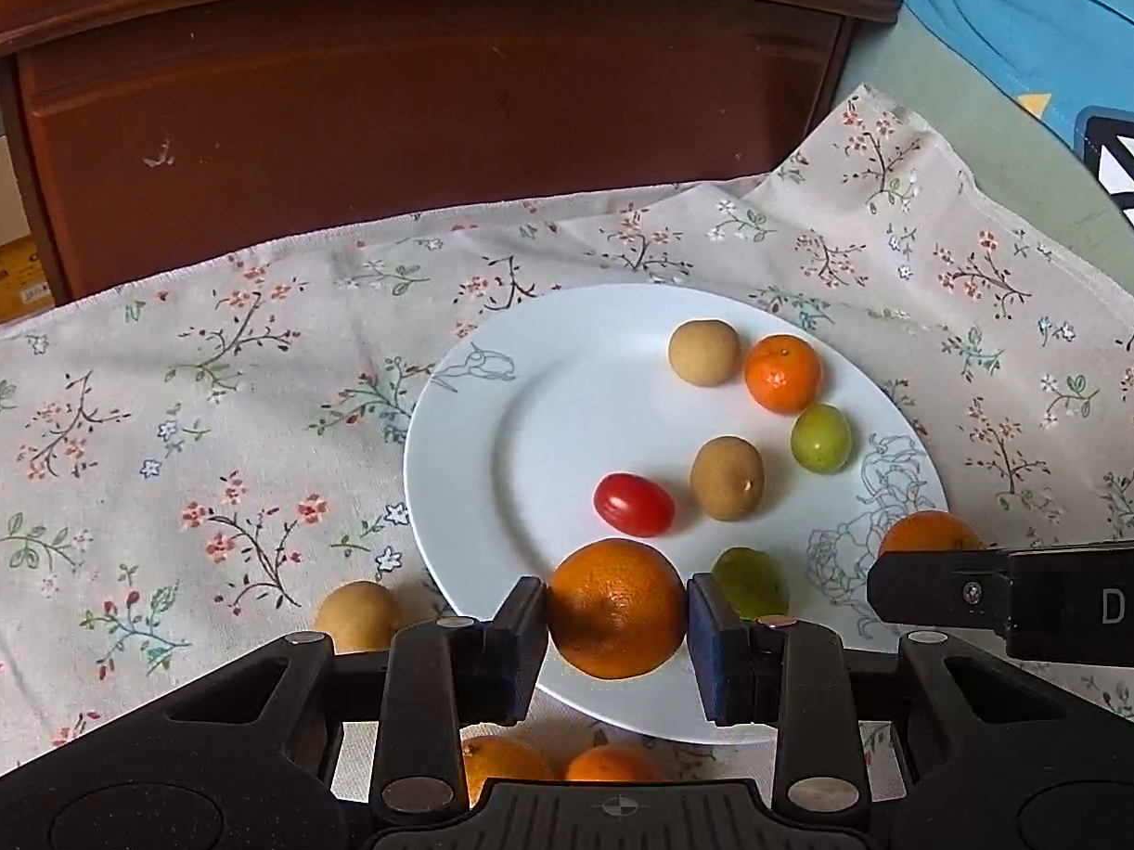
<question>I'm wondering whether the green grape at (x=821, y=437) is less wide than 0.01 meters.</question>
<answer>no</answer>
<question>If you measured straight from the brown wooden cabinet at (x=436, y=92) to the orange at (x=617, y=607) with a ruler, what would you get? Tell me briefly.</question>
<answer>Best guess: 0.253 meters.</answer>
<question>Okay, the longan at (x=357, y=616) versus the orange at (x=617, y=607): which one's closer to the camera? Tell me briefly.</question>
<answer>Closer: the orange</answer>
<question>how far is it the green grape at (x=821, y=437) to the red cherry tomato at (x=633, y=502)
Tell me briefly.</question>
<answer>Somewhere around 0.083 meters.</answer>
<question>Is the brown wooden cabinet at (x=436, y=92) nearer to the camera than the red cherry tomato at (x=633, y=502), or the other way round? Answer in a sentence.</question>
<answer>The nearer one is the red cherry tomato.</answer>
